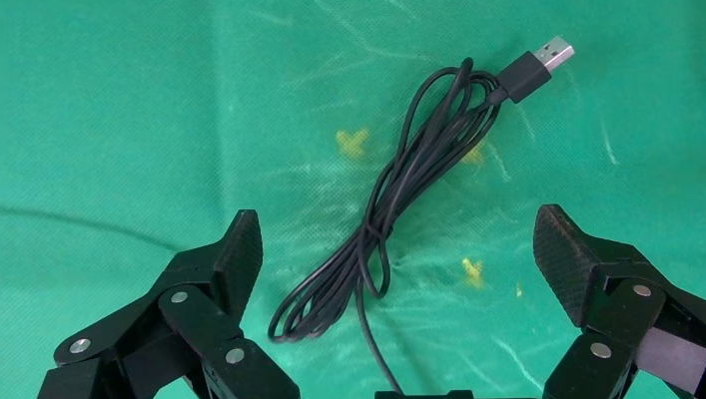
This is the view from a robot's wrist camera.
Query: Estimate the distance between the camera and pixel x=592, y=265.
Result: The depth is 11.0 centimetres.
Query: distance from camera to pixel x=200, y=186?
Result: 18.7 centimetres from the camera.
Query: How far into the scene is pixel x=685, y=17, counting from the camera?
Result: Roughly 20.5 centimetres.
Query: In three-dimensional space, how far apart are pixel x=592, y=265 and pixel x=200, y=186?
Result: approx 15.0 centimetres
Query: Please tell me the depth of pixel x=357, y=84 as seen from the camera.
Result: Roughly 19.0 centimetres from the viewpoint.
